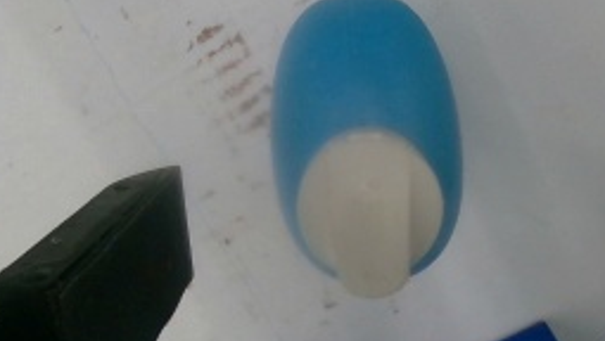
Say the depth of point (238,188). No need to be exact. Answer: Point (238,188) sits about 32 cm away.
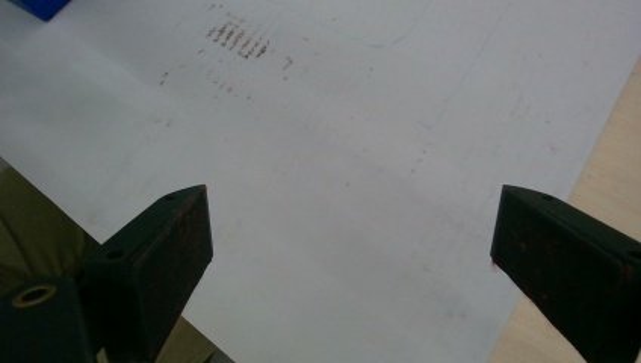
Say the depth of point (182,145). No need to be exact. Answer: Point (182,145) sits about 34 cm away.
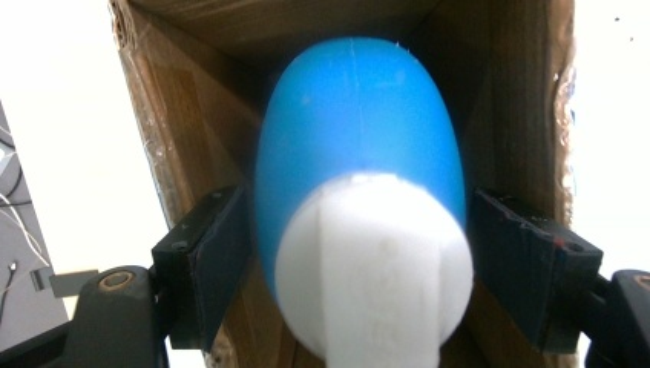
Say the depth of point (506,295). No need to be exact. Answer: Point (506,295) sits about 8 cm away.
